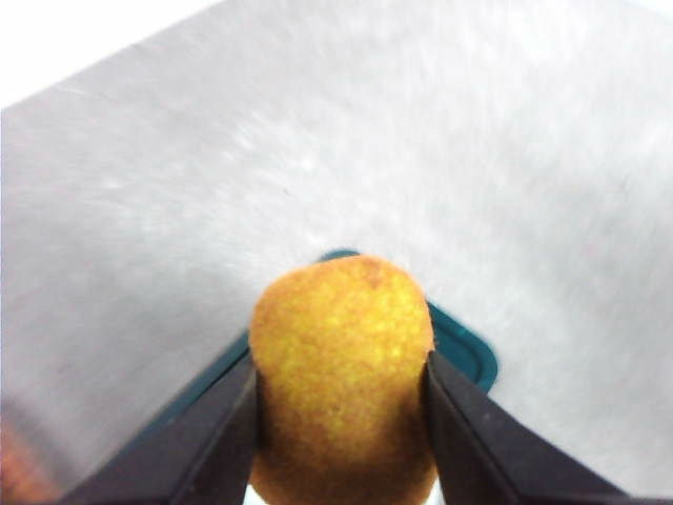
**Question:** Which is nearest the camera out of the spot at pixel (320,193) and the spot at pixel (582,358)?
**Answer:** the spot at pixel (582,358)

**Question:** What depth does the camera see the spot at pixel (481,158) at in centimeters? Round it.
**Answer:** 48 cm

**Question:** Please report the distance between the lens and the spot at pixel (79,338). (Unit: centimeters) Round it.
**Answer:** 35 cm

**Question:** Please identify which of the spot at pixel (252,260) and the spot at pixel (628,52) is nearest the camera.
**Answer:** the spot at pixel (252,260)

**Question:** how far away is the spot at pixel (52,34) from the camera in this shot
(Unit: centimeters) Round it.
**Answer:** 48 cm

